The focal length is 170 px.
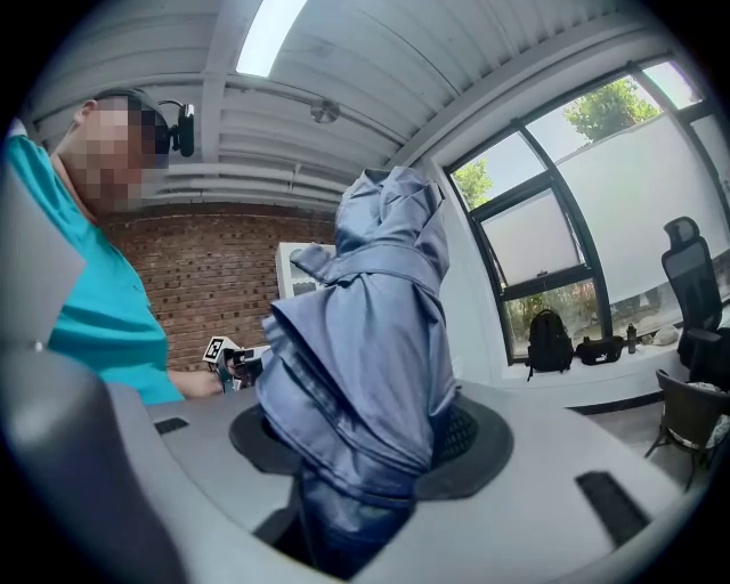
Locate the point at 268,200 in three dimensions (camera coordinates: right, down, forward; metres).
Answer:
(-1.011, -0.924, 1.465)

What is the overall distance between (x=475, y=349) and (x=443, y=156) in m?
1.918

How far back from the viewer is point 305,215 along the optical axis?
1.742 meters

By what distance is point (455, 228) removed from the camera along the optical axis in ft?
4.581

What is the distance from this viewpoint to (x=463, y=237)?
1.350 meters

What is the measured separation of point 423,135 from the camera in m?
1.314

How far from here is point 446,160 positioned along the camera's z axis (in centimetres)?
147.1

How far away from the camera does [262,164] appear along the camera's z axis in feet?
4.293

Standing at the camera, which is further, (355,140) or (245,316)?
(355,140)

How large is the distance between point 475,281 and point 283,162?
215.6 centimetres

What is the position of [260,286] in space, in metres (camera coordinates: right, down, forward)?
(-0.919, -0.044, 1.314)

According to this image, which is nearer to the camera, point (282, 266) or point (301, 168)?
point (282, 266)

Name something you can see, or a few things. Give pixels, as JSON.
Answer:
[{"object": "umbrella", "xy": [366, 332]}]

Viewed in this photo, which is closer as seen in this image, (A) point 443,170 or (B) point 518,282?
(B) point 518,282

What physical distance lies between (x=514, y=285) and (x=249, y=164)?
2712mm

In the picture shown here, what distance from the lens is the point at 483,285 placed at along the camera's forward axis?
49.83 inches

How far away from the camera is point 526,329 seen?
1238mm

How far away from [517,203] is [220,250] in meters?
2.643
